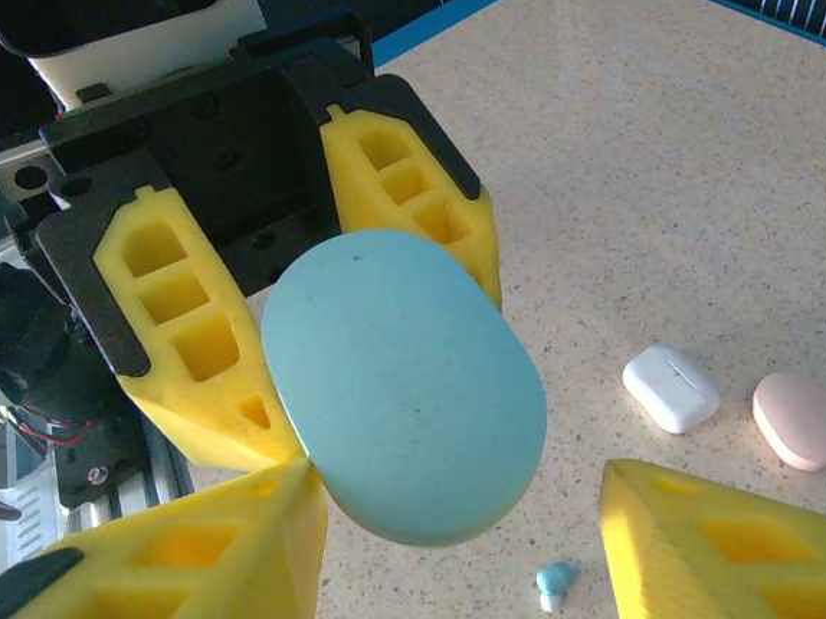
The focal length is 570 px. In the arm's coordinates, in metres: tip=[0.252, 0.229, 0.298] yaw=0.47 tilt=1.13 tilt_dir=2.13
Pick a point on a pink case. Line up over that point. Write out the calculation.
Pink case: pixel (799, 421)
Where the gripper would land: (465, 488)
Error right in the image ≈ 0.153 m
Error up in the image ≈ 0.109 m
Image right, in the arm's axes = (cos(yaw), sin(yaw)) = (cos(0.47), sin(0.47)) = (0.892, 0.453)
Image up, in the arm's axes = (-sin(yaw), cos(yaw)) = (-0.453, 0.892)
Move = error right × image right + error up × image up = 0.153 × (0.892, 0.453) + 0.109 × (-0.453, 0.892) = (0.087, 0.167) m
New position = tip + move = (0.252, 0.229) + (0.087, 0.167) = (0.339, 0.396) m
Distance to move = √(0.087² + 0.167²) = 0.188 m
Already lined up (within 0.02 m)? 0.188 ≥ 0.02, so no
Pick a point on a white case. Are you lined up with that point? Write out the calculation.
White case: pixel (671, 389)
Where the gripper would land: (465, 488)
Error right in the image ≈ 0.086 m
Error up in the image ≈ 0.140 m
Image right, in the arm's axes = (cos(yaw), sin(yaw)) = (cos(0.47), sin(0.47)) = (0.892, 0.453)
Image up, in the arm's axes = (-sin(yaw), cos(yaw)) = (-0.453, 0.892)
Move = error right × image right + error up × image up = 0.086 × (0.892, 0.453) + 0.140 × (-0.453, 0.892) = (0.013, 0.164) m
New position = tip + move = (0.252, 0.229) + (0.013, 0.164) = (0.265, 0.393) m
Distance to move = √(0.013² + 0.164²) = 0.165 m
Lined up (within 0.02 m)? 0.165 ≥ 0.02, so no
